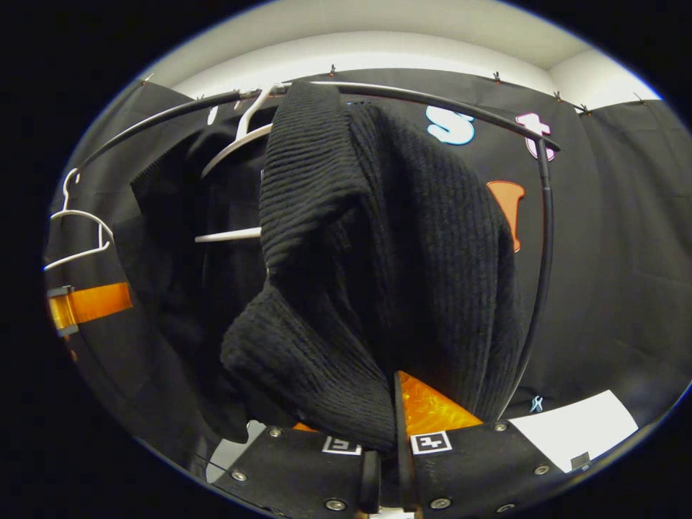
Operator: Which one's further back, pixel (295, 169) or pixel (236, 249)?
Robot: pixel (236, 249)
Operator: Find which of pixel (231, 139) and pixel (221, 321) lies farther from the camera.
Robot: pixel (221, 321)
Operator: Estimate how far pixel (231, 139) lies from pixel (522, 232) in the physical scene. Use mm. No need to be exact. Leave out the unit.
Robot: 975
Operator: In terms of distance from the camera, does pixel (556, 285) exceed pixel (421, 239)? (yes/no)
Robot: Yes.
